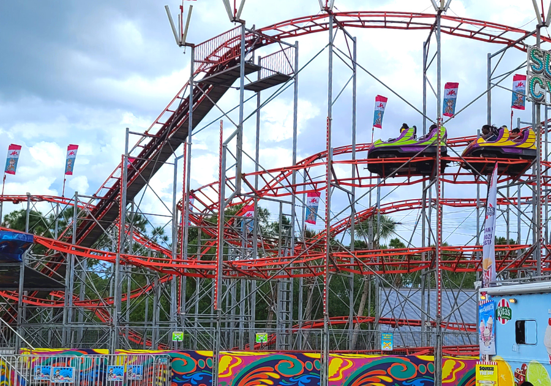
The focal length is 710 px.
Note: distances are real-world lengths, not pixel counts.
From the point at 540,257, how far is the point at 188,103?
13282 millimetres

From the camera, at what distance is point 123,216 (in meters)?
20.9

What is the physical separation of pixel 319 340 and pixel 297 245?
7909 millimetres

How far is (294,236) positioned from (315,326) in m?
7.56

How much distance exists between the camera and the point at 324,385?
1441cm

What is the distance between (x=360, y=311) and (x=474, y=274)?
20204 millimetres

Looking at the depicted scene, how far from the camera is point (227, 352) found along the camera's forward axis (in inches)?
585

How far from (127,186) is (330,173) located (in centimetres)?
1229

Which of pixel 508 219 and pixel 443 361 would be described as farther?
pixel 508 219

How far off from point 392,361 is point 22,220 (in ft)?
94.7

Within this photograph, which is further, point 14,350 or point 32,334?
point 32,334

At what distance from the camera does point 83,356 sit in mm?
14875

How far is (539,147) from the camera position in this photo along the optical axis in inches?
680

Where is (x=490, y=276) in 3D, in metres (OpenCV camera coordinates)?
(4.07, 1.58, 13.41)

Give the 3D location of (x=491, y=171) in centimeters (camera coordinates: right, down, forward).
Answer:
(572, -56, 1881)

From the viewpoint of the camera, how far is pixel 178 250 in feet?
105

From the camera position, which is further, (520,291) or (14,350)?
(14,350)

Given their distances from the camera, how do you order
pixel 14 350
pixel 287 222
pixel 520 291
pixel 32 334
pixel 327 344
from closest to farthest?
pixel 520 291
pixel 327 344
pixel 14 350
pixel 32 334
pixel 287 222

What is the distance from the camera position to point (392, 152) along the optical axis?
18562mm

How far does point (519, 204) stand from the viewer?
2247cm

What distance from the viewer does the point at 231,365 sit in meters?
14.8

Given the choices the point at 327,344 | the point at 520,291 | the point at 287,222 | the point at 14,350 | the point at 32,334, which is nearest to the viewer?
the point at 520,291

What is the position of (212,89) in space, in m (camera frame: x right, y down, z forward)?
(-2.21, -3.60, 24.75)
